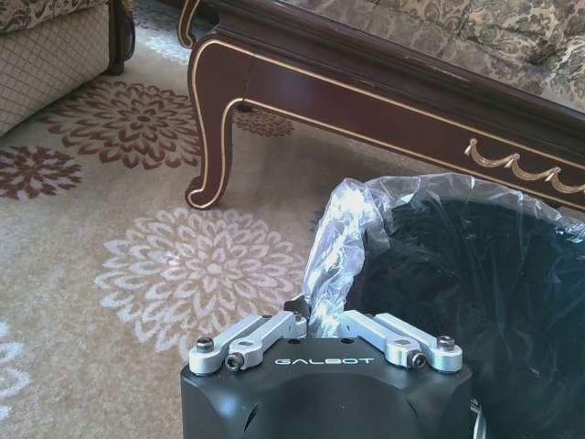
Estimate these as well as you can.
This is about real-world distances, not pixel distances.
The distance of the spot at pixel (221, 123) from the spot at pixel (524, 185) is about 705 millimeters.
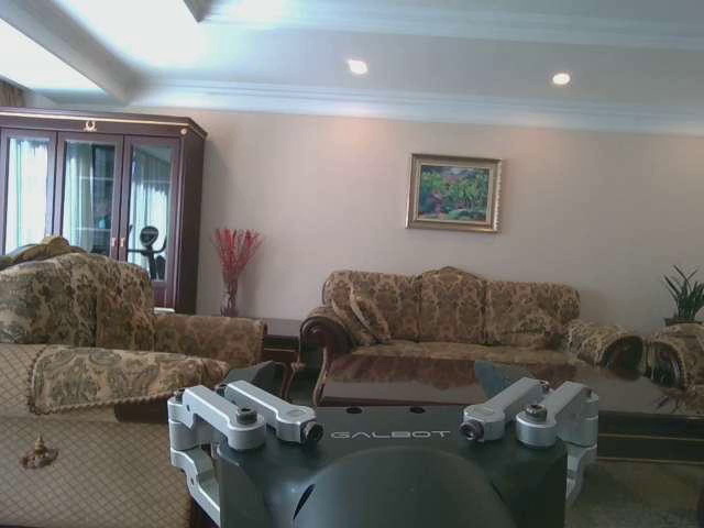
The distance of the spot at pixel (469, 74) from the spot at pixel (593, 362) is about 2217 millimeters.
